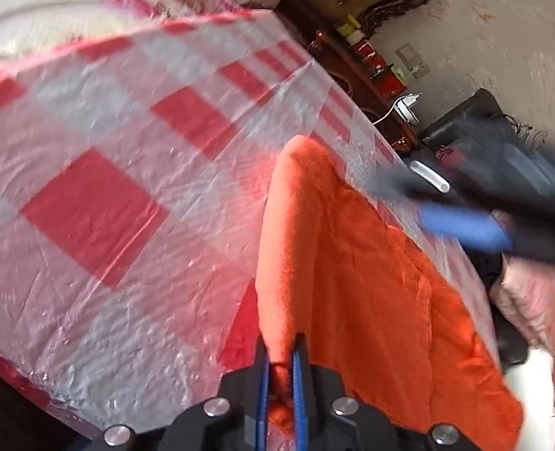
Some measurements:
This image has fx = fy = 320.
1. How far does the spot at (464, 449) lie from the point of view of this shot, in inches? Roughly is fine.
2 in
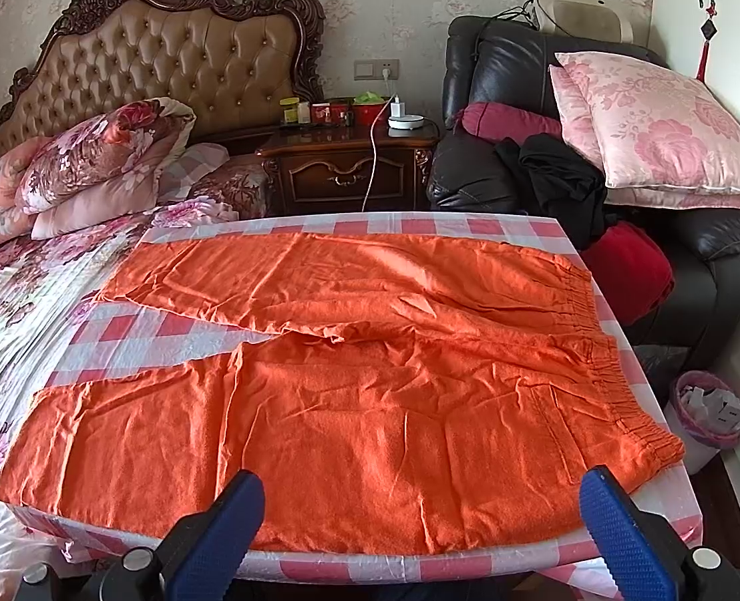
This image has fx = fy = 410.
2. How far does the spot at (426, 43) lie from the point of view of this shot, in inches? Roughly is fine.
54 in
